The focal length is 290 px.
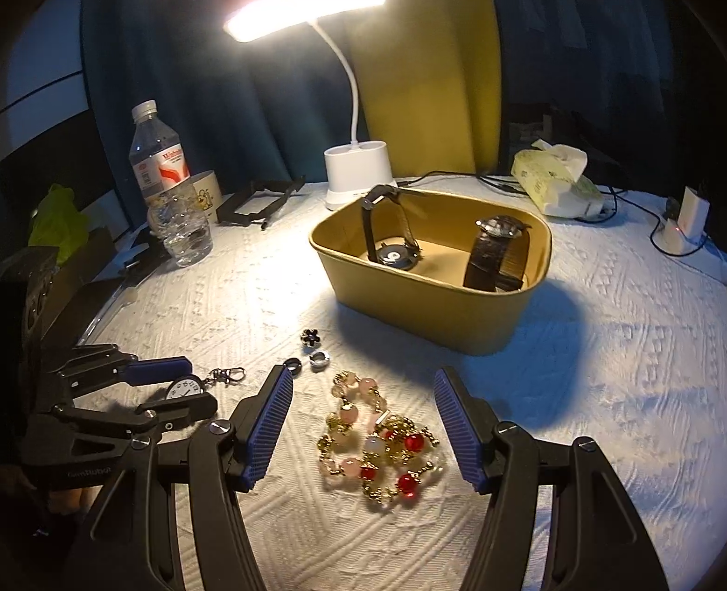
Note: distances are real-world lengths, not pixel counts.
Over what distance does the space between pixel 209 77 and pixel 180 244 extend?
13.47 inches

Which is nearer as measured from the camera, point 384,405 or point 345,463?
point 345,463

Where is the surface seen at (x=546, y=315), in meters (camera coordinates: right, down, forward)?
(0.132, 0.014, 0.177)

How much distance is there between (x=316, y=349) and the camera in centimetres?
19.3

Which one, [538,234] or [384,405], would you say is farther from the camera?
[538,234]

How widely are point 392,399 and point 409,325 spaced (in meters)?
0.050

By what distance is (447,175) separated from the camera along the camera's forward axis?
0.425 meters

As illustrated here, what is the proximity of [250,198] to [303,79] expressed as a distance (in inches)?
9.38

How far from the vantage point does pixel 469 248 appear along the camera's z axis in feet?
0.777

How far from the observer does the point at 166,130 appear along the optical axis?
0.236 m

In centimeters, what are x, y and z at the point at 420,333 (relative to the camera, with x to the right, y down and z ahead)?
(3.7, 2.5, 18.3)

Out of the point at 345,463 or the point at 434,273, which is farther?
the point at 434,273

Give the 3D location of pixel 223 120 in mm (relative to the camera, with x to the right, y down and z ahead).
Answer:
(-262, -329, 418)

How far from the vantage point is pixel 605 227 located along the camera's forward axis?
0.251 meters

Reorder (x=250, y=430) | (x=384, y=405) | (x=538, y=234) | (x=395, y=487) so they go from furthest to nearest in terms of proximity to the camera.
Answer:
(x=538, y=234) → (x=384, y=405) → (x=395, y=487) → (x=250, y=430)

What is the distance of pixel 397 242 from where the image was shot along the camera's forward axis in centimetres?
26.9

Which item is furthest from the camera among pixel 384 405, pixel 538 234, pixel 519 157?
pixel 519 157

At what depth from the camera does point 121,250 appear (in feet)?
1.461

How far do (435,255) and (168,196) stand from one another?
0.991 feet

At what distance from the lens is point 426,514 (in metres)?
0.100

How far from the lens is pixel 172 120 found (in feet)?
1.330

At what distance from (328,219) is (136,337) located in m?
0.236

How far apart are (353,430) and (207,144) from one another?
23.13 inches
